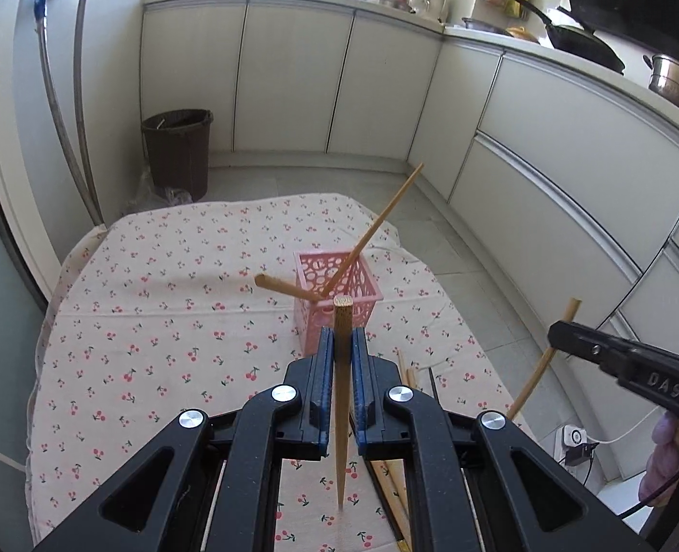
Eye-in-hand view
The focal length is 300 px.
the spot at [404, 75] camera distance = 103 cm
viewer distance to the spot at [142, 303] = 34 cm
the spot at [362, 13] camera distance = 80 cm
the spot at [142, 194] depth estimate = 84 cm
